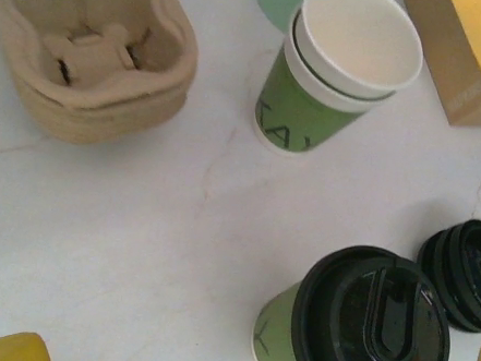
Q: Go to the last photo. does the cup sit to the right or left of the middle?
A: right
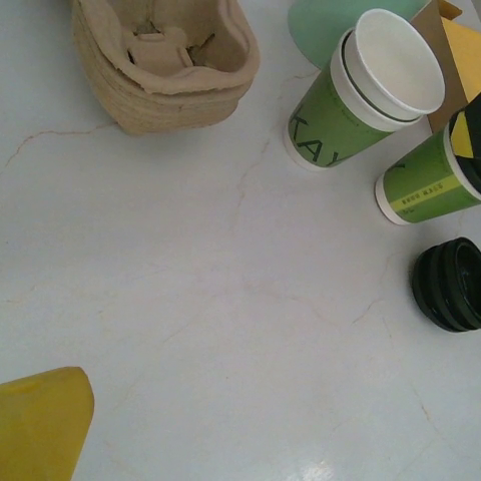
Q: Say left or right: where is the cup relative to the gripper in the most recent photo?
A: right
